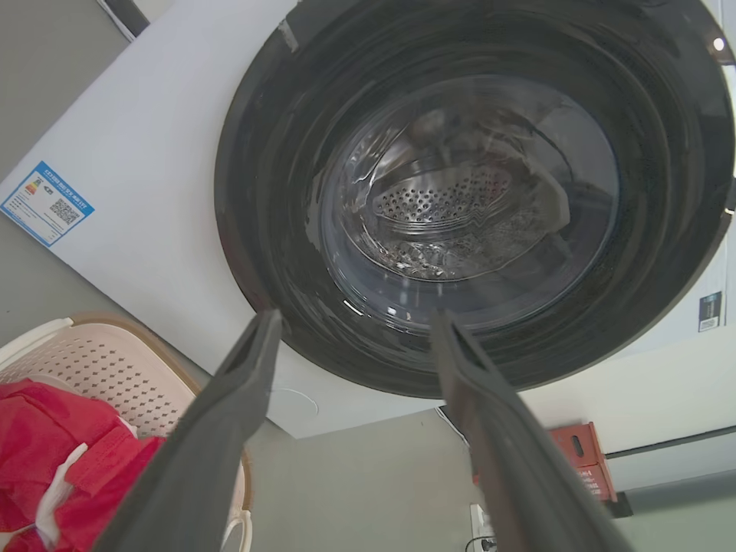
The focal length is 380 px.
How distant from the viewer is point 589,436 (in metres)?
1.640

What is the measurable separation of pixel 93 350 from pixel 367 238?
0.335 m

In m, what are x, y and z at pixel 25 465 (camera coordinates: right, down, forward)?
(-0.315, 0.174, 0.319)

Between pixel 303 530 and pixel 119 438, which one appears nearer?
pixel 119 438

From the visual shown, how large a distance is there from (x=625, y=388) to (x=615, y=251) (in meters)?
1.448

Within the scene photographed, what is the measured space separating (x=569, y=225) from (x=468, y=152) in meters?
0.143

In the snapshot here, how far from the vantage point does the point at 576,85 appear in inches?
12.54

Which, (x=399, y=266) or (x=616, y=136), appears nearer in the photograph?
(x=616, y=136)

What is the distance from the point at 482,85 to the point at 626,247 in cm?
23.2

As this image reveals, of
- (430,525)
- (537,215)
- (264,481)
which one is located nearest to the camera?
(537,215)

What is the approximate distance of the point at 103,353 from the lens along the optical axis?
1.338 feet

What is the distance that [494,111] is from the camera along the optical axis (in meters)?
0.351

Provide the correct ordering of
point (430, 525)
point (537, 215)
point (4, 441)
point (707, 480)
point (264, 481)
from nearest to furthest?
point (4, 441) → point (537, 215) → point (264, 481) → point (430, 525) → point (707, 480)

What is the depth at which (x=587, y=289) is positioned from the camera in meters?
0.447

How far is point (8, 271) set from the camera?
43.7 centimetres

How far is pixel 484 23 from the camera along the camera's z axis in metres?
0.286

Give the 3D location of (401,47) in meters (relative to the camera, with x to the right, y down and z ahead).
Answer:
(0.025, -0.179, 0.299)

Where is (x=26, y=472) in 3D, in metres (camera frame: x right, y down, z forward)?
(-0.314, 0.181, 0.319)

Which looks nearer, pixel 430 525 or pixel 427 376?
pixel 427 376

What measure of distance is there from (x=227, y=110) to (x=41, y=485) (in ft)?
1.278

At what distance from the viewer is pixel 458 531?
4.407 ft

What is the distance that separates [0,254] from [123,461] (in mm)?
296

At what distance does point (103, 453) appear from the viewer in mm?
381
